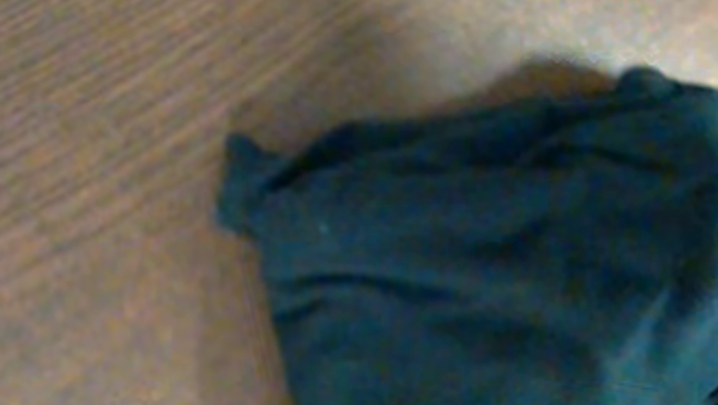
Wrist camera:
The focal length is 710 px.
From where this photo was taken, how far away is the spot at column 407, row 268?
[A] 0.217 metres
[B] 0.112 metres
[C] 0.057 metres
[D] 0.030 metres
[A] 0.217 metres
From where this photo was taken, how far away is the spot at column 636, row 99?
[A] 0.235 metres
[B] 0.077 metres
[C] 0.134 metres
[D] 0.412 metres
[A] 0.235 metres
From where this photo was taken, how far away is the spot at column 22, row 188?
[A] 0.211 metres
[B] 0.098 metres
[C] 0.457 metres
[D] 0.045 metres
[A] 0.211 metres
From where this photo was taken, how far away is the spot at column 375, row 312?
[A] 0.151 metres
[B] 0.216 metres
[B] 0.216 metres
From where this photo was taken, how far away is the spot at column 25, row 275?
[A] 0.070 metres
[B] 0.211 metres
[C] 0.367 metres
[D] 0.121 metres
[B] 0.211 metres
